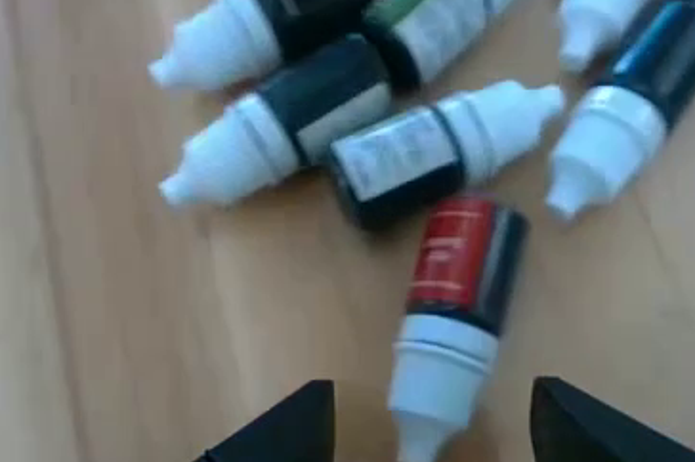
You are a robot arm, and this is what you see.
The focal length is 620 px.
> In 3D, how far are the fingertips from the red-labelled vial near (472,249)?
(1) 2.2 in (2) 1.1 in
(2) 1.1 in
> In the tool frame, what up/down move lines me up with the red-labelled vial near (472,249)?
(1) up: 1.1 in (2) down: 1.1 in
(1) up: 1.1 in
